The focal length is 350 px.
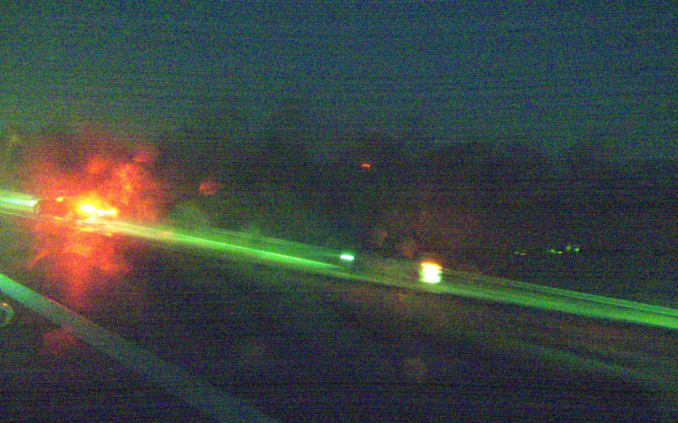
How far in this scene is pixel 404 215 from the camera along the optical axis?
27.0 metres

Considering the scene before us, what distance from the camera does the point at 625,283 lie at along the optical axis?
2146 cm

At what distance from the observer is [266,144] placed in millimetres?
32539

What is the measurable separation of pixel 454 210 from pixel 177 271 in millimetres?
27199

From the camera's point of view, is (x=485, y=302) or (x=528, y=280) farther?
(x=528, y=280)

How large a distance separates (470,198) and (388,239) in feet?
23.6

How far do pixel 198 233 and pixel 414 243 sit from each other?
1726 cm

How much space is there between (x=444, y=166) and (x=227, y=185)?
22.1 m

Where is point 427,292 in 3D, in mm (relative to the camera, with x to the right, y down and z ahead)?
(1977, 1576, 7966)

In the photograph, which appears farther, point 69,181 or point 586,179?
point 69,181

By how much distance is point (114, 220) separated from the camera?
59.4 feet

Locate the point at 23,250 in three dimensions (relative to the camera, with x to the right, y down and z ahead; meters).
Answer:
(-6.86, 0.61, 7.54)

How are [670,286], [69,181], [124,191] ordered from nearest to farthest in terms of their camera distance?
[670,286], [69,181], [124,191]

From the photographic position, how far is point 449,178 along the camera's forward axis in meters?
27.7

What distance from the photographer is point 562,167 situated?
24.0 metres

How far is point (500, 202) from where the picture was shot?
82.3 ft

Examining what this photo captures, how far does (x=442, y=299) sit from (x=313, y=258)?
1570 cm

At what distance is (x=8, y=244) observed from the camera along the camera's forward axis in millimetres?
7932

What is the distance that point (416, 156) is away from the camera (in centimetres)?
2661

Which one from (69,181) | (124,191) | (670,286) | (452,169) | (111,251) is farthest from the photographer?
(124,191)

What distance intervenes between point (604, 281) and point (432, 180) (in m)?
13.0

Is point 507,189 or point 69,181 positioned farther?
point 69,181

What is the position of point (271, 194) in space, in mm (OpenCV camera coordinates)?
(-7701, -2824, 38767)
